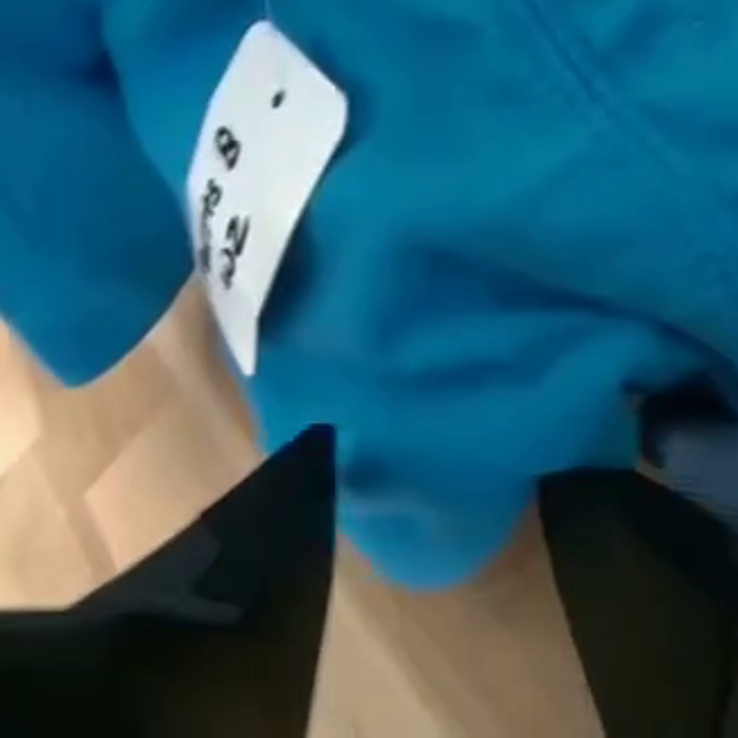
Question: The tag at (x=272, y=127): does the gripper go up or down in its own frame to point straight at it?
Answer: up

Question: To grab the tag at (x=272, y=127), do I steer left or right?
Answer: left

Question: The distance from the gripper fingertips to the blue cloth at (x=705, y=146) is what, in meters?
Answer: 0.056 meters

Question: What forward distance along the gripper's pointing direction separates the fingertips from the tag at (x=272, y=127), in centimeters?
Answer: 1.1 centimeters

